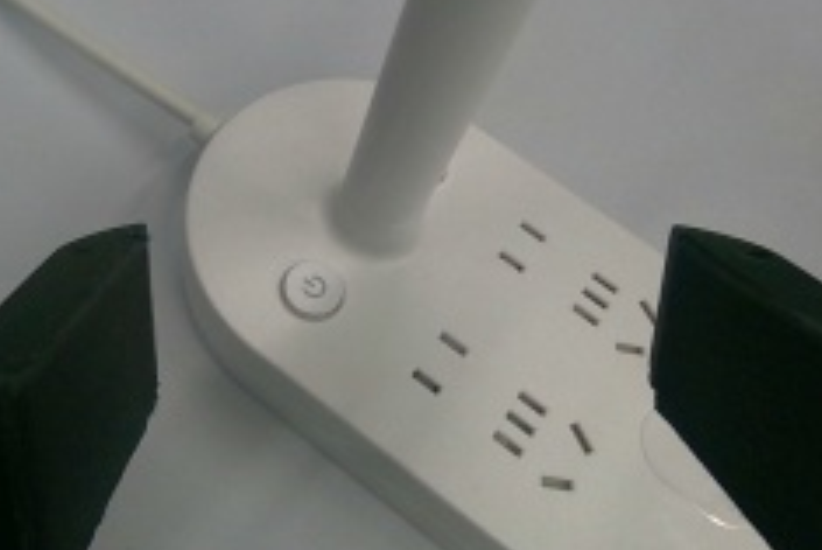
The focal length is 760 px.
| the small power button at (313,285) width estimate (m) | 0.016 |
